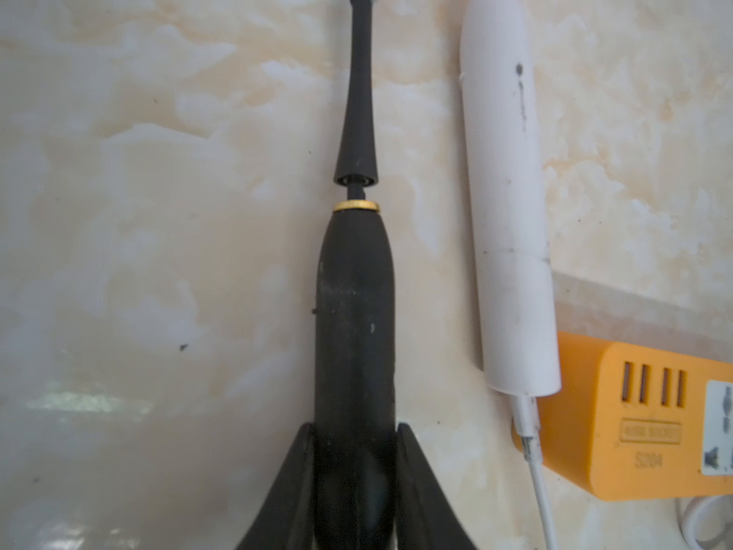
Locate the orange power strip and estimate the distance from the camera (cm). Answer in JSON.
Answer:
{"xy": [635, 428], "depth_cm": 10.8}

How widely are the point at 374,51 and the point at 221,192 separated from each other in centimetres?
6.8

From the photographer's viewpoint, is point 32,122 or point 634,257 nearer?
point 32,122

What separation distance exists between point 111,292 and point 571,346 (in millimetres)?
142

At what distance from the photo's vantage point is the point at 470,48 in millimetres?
105

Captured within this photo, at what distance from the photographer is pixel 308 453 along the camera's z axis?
0.261 ft

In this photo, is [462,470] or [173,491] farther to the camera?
[462,470]

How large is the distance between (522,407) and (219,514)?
0.10 meters

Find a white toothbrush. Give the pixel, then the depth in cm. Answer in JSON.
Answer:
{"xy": [506, 214], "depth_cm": 10.3}

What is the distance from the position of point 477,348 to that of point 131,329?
0.364 ft

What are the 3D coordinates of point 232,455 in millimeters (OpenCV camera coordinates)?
(-39, 48, 88)

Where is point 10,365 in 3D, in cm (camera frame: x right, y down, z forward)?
(-8.4, 2.0, 7.0)

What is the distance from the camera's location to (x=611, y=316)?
0.15 metres

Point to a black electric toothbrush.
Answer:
[355,309]

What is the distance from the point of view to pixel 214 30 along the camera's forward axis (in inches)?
3.37

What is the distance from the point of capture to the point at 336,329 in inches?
3.06

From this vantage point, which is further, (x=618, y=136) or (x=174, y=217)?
(x=618, y=136)

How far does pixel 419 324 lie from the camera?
10.9cm

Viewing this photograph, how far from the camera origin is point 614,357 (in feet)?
0.34

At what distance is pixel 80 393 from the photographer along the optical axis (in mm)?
75
